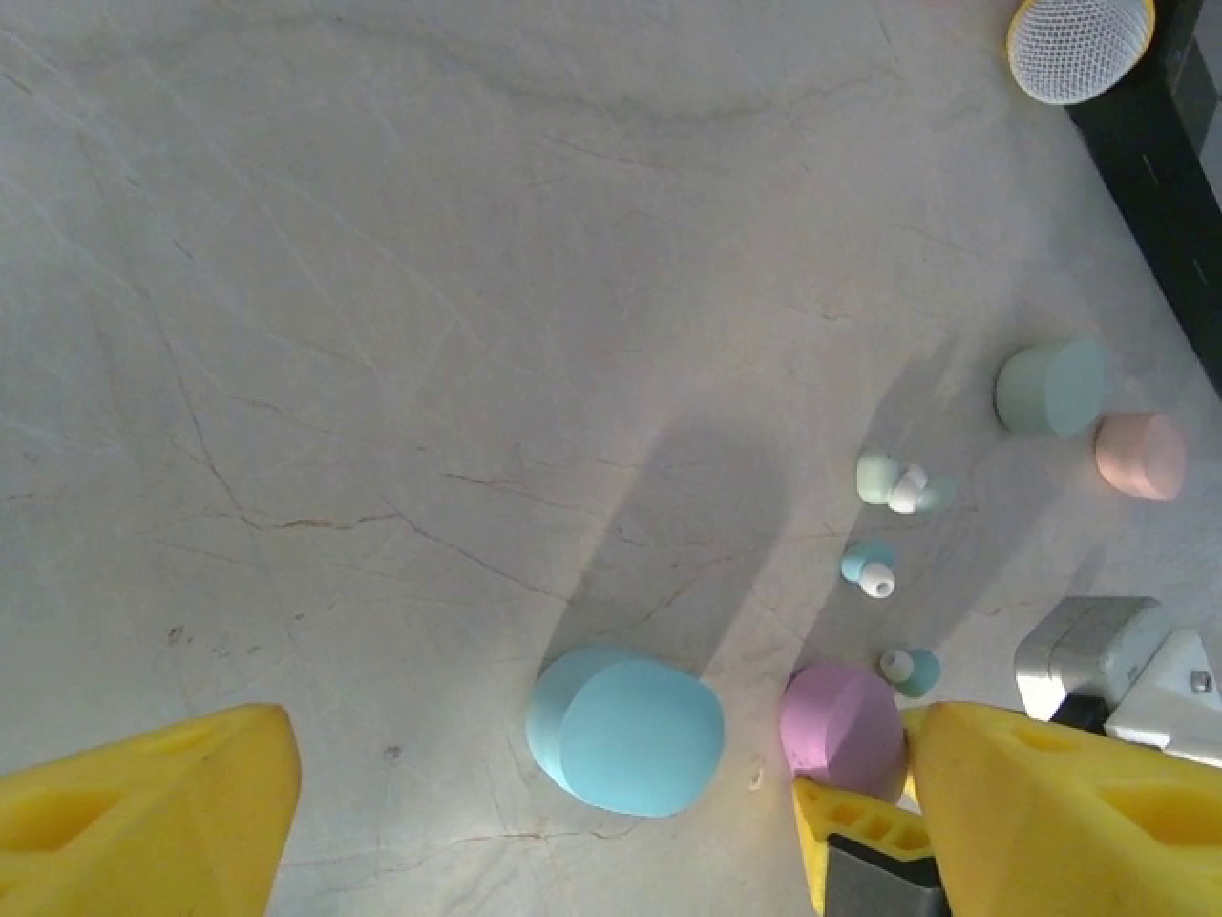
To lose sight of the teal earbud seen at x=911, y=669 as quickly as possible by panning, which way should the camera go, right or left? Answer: left
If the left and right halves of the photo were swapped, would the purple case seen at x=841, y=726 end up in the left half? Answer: yes
